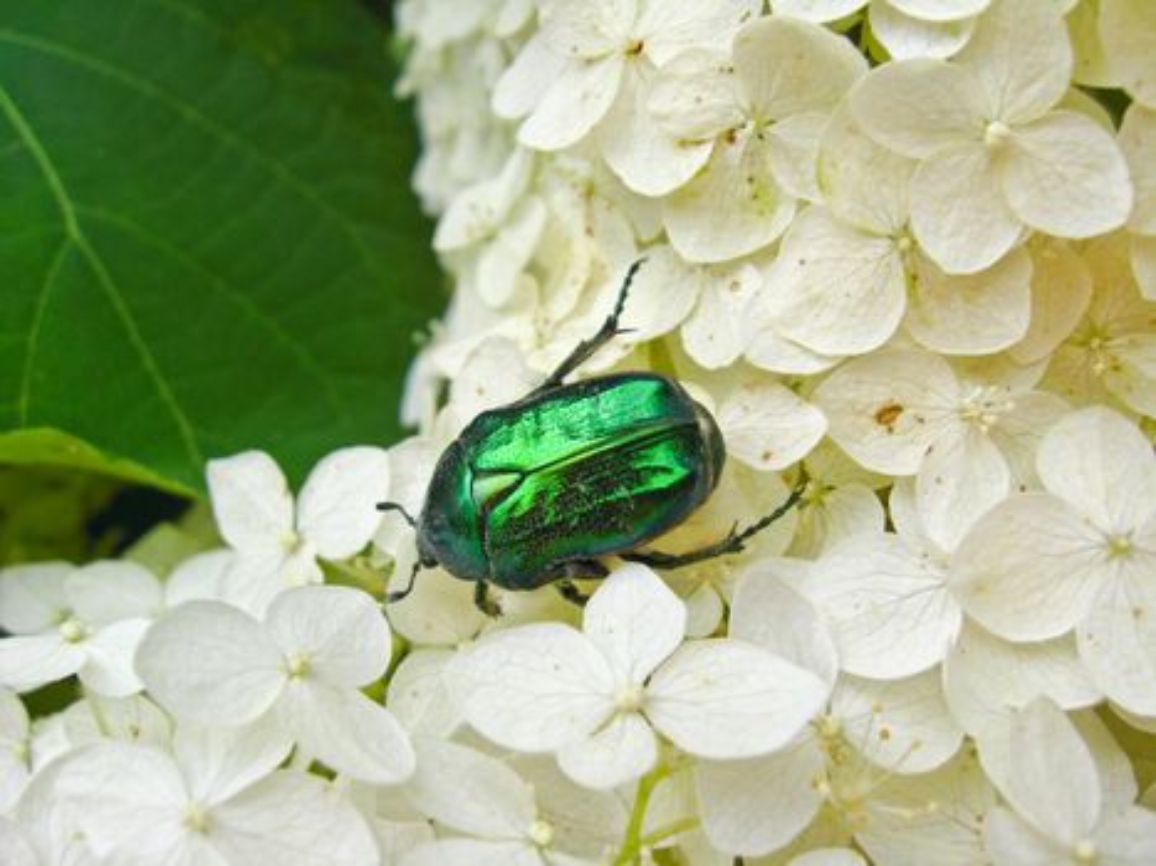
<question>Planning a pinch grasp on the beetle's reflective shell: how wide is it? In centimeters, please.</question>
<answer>1.0 centimeters</answer>
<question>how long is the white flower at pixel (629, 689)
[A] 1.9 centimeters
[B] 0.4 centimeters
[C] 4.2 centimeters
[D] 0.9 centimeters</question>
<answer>[A]</answer>
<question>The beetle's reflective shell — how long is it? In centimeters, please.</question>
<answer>1.8 centimeters</answer>
